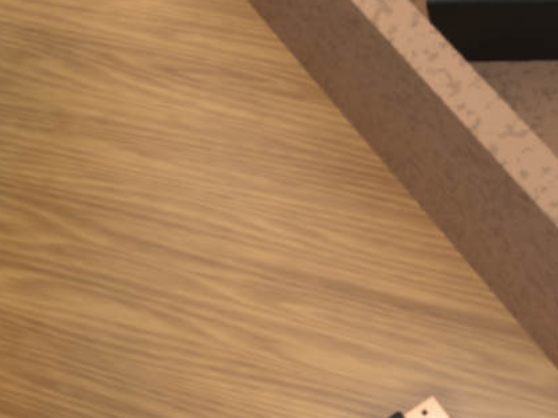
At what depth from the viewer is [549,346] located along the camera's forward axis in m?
0.441

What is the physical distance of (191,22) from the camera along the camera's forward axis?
556mm

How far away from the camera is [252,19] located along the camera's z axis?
549 millimetres

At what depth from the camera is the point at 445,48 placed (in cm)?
37.7

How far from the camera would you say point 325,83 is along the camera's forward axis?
1.678ft

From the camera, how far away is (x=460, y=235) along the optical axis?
45.9cm
